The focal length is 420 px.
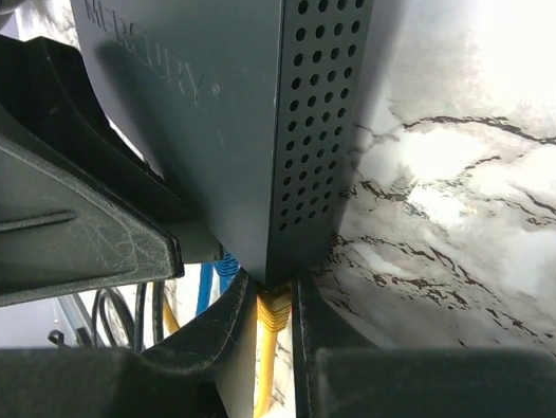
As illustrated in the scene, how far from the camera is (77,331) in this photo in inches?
21.81

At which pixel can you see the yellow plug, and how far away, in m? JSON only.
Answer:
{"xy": [273, 305], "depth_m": 0.141}

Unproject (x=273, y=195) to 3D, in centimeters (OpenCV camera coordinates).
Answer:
(-0.1, -0.3, 10.5)

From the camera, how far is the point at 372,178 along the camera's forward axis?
118 millimetres

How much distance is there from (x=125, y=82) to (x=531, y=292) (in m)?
0.15

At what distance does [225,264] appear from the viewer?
168mm

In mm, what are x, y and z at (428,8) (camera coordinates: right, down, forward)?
(35, -46, 96)

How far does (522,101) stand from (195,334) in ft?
0.27

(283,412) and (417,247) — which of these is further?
(283,412)

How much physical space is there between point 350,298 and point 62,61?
15.5 cm

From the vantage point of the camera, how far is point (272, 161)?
9.8 centimetres

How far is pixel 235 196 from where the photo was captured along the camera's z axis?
12.1cm

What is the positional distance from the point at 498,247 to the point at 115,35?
0.481 ft

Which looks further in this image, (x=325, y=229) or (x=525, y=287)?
(x=325, y=229)

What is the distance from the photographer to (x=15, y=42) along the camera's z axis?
0.18 metres

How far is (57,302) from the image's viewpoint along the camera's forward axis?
698 millimetres

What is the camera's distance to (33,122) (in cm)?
17.3

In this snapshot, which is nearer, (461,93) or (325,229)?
(461,93)
